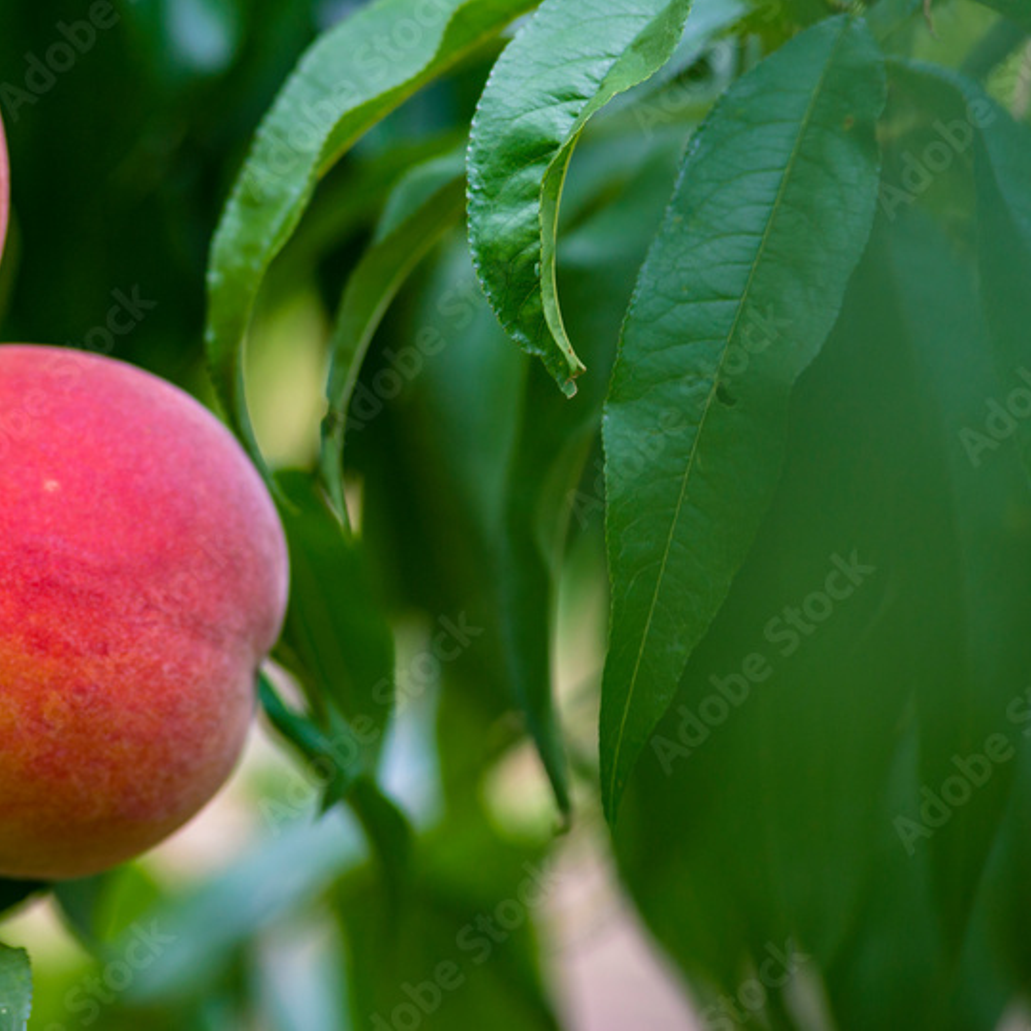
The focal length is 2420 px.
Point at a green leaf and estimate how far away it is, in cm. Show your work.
Position in the image: (724, 356)
Edge pixels: (610, 814), (827, 23)
Size in pixels = sqrt((827 - 610)**2 + (814 - 23)**2) = 820 px
Real size ~ 10.8 cm
Distance = focal length * real size / size in pixels = 2420 * 10.8 / 820 = 31.9 cm
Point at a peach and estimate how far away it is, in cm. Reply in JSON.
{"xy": [29, 613], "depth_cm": 34.2}
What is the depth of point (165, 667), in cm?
34.9
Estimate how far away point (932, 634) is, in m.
0.387
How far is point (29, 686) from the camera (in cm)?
34.0
